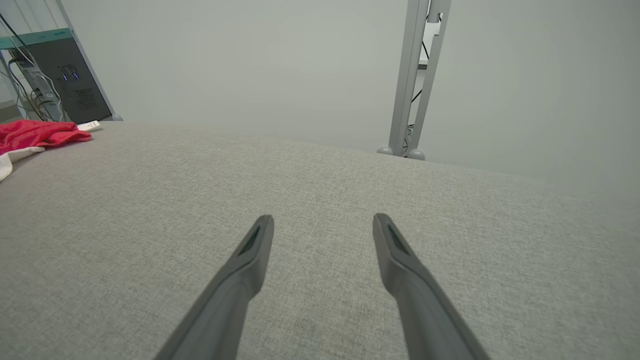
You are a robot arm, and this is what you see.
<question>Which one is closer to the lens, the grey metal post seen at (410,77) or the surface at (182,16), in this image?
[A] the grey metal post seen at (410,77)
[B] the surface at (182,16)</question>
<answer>[A]</answer>
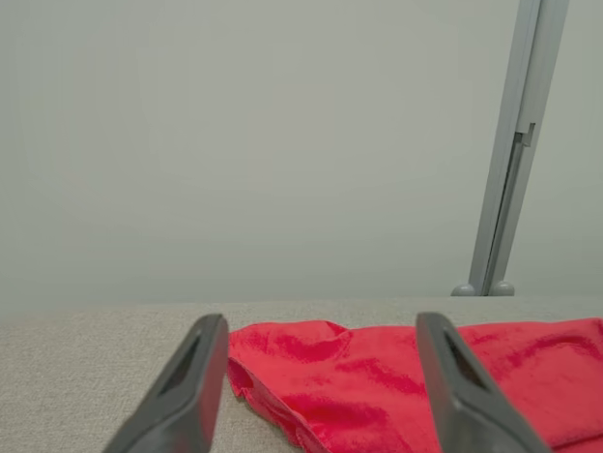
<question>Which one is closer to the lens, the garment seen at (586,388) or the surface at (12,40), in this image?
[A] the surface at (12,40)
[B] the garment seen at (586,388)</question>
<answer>[B]</answer>
